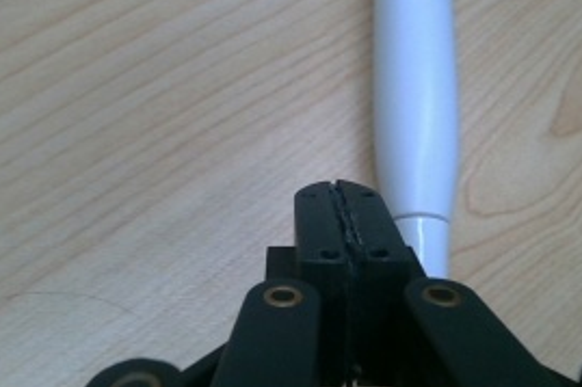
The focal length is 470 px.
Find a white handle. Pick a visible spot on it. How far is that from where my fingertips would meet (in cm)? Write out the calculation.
Where the fingertips would meet: at (325, 203), depth ~ 11.2 cm
White handle: at (414, 74), depth ~ 13.9 cm
Ahead = object depth - fingertip depth = 13.9 - 11.2 = 2.7 cm
Right of the fingertips ~ 2.9 cm
Down from the fingertips ~ -3.8 cm
Total distance = sqrt(ahead**2 + right**2 + down**2) = sqrt(2.7**2 + 2.9**2 + (-3.8)**2) = 5.5 cm
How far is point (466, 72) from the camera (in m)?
0.160
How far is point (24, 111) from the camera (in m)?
0.144
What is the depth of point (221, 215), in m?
0.135
